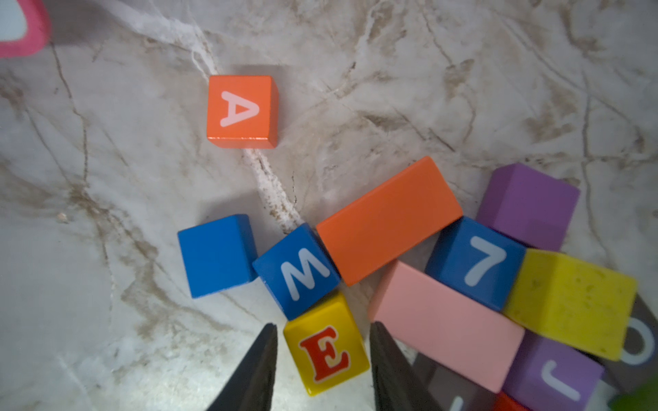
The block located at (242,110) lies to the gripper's left.
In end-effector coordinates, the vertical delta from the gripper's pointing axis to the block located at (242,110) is 7.6 centimeters up.
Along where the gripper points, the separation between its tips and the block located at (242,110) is 5.1 centimeters.
